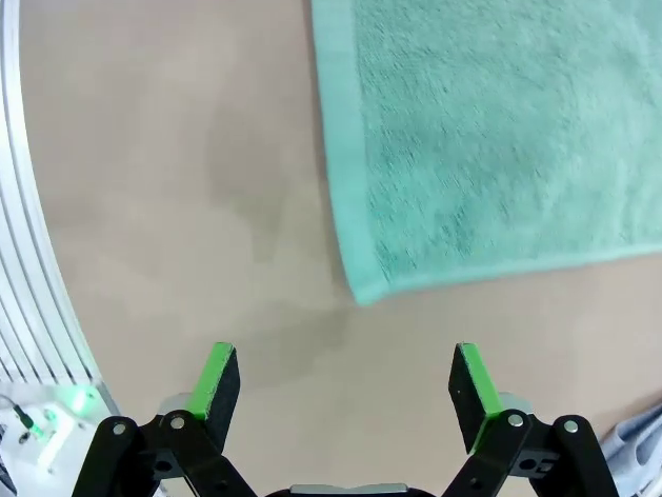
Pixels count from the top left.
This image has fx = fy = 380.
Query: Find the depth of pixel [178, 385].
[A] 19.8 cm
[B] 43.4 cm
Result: A
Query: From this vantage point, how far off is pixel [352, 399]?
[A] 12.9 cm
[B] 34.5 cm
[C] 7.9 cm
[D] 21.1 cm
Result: D
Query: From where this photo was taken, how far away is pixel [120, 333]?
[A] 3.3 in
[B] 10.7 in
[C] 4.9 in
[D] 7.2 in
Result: D
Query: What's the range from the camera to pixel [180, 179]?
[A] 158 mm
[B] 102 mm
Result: A
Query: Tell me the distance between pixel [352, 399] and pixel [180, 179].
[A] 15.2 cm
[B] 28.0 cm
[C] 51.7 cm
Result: A
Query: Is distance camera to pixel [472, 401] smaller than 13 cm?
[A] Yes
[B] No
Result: A
